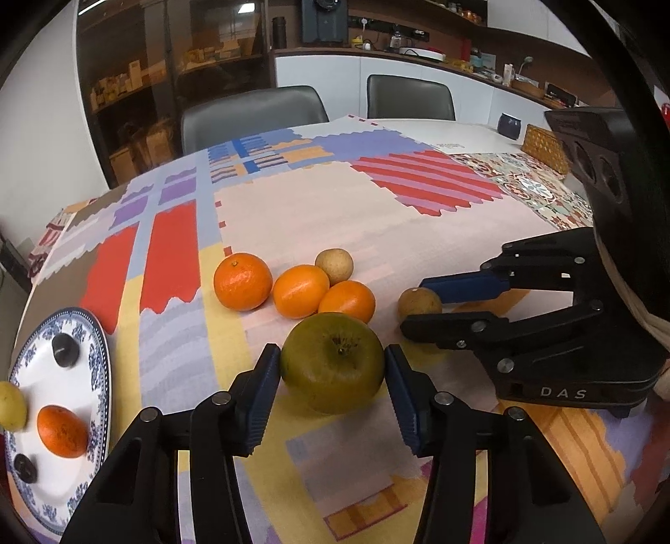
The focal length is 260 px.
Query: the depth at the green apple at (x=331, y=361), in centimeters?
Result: Estimated at 10.1 cm.
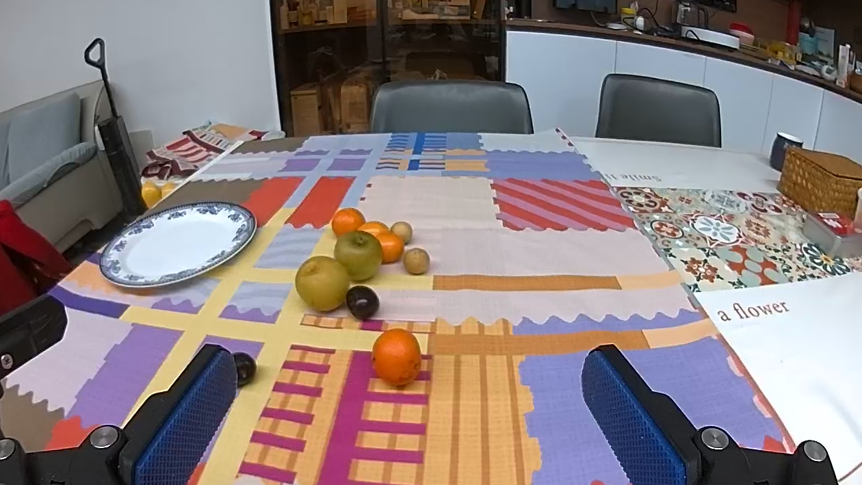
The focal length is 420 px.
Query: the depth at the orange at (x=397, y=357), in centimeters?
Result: Estimated at 28.4 cm.
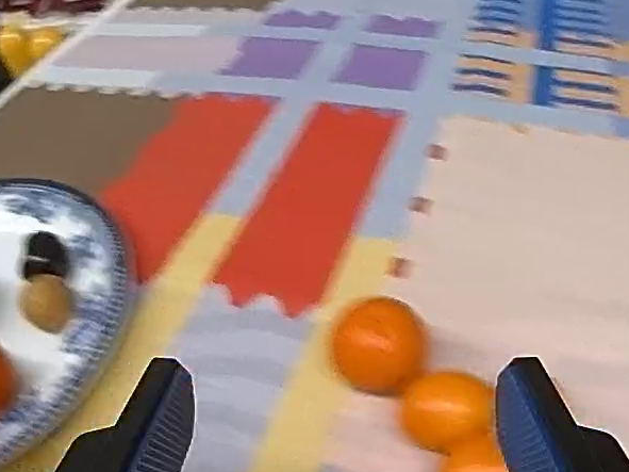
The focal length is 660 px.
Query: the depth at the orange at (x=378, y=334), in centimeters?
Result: Estimated at 25.2 cm.
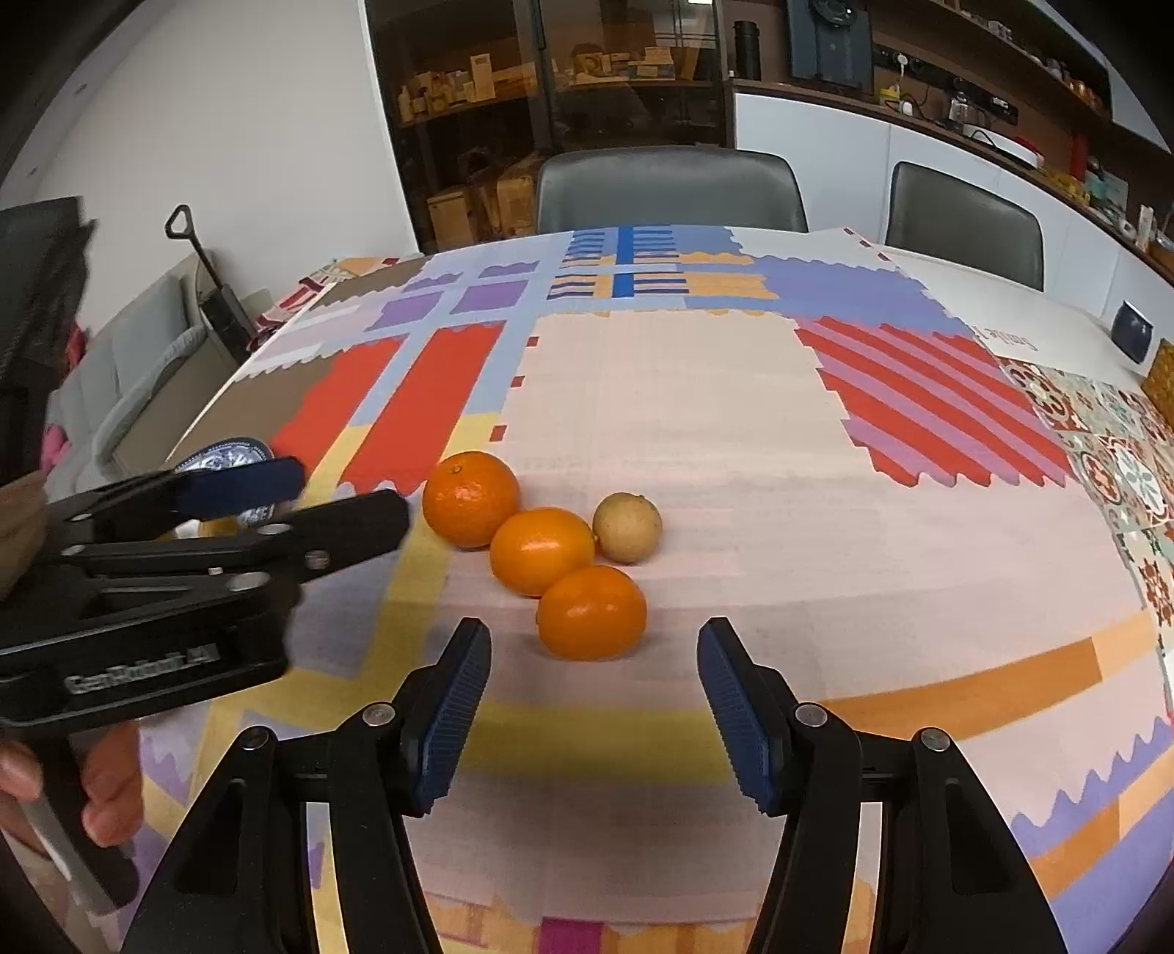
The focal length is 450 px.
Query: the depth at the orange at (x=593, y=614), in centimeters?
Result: Estimated at 13.4 cm.
